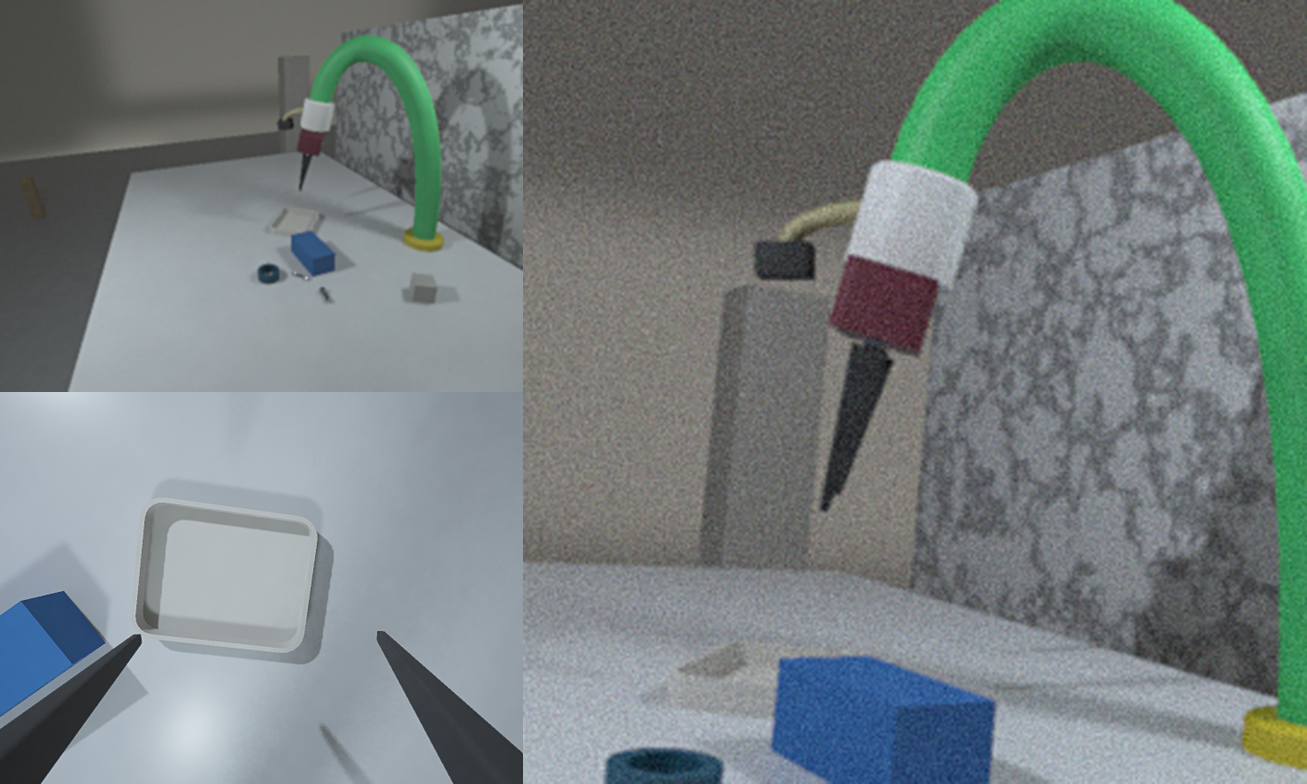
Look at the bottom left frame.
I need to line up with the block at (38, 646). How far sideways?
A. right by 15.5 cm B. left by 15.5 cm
B
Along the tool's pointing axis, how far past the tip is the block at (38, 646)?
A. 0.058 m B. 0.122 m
A
